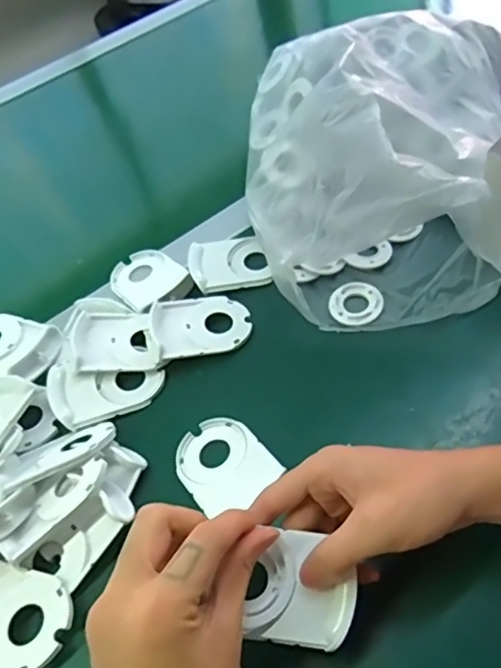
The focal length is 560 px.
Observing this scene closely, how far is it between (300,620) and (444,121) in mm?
386

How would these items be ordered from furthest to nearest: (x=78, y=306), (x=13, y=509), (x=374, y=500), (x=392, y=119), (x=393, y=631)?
1. (x=78, y=306)
2. (x=392, y=119)
3. (x=13, y=509)
4. (x=393, y=631)
5. (x=374, y=500)

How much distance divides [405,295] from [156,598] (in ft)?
1.00

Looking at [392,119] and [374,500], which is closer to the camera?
[374,500]

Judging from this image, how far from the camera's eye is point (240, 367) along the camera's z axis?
0.45 m

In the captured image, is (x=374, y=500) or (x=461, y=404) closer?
(x=374, y=500)

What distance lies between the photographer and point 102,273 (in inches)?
113.63

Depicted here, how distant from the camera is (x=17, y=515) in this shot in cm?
38.7

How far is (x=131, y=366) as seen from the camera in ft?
1.52

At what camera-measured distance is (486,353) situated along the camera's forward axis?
411 mm

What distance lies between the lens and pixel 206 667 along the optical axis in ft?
0.82

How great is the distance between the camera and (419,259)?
0.47 m

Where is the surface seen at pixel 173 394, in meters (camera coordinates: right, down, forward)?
(-0.058, 0.048, 0.454)

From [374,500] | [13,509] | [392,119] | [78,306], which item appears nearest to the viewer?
[374,500]

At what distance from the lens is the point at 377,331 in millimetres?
435

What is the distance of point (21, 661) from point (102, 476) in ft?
0.37

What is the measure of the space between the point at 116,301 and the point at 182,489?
196mm

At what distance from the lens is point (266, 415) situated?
41.5 centimetres

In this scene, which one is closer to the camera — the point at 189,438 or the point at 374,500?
the point at 374,500

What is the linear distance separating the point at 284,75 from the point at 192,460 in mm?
350

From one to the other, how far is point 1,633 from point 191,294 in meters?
0.27

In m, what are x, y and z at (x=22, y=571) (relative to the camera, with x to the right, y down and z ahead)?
(-0.145, 0.154, 0.382)

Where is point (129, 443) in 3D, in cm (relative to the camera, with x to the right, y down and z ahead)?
(-8.8, 8.3, 43.2)
